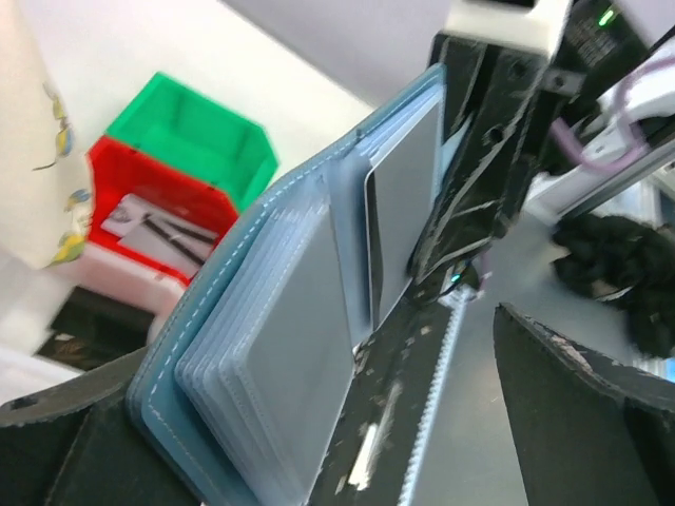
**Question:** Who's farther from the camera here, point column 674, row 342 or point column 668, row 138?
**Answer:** Point column 674, row 342.

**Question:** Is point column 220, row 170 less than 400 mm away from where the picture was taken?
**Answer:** Nope.

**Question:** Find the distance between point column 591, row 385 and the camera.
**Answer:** 79 mm.

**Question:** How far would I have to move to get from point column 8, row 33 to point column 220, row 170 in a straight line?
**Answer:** 403 mm.

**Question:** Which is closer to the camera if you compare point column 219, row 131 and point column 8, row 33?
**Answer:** Point column 8, row 33.

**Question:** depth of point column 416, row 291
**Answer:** 670 mm.

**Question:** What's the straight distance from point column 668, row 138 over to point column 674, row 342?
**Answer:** 526 mm.

